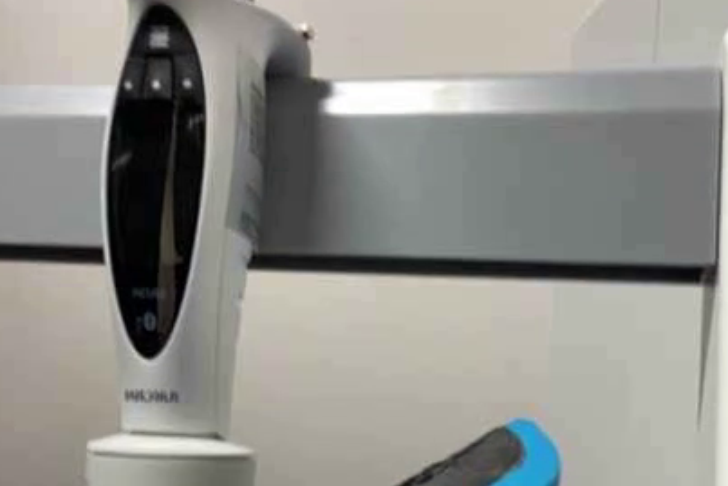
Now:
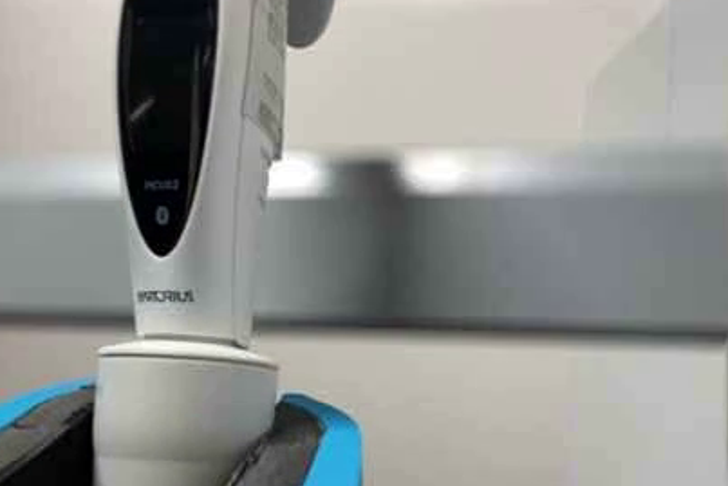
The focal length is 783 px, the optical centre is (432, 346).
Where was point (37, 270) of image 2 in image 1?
out of view
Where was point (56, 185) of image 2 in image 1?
[2, 103]
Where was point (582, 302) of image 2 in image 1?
[552, 233]
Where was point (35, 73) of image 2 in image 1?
[13, 20]
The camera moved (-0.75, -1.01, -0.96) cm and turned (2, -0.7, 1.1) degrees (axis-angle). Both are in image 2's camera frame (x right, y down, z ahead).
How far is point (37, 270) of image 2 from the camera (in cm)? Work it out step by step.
Same point in image 1: out of view, so can't triangulate
Depth by eye ≈ 23.9 cm
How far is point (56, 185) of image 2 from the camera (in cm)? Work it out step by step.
Same point in image 1: (2, 103)
Lens distortion: too large to triangulate
Depth by eye ≈ 24.0 cm
